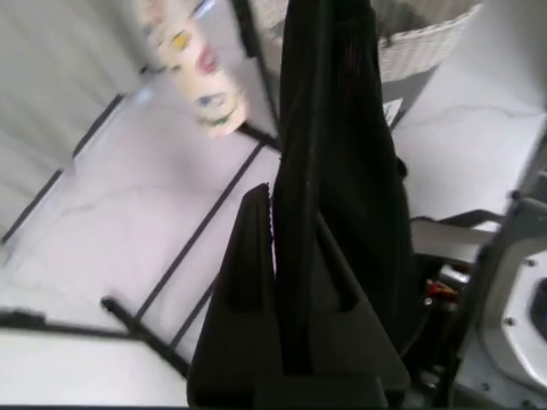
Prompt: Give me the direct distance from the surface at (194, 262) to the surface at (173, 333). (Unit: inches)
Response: 8.6 in

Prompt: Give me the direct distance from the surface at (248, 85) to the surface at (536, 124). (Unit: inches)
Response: 35.4 in

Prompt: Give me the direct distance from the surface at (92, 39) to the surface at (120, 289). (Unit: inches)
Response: 33.8 in

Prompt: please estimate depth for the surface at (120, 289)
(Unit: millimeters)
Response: 1147 mm

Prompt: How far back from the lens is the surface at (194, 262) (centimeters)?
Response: 114.9 cm

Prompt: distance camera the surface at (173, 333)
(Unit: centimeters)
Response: 107.5 cm

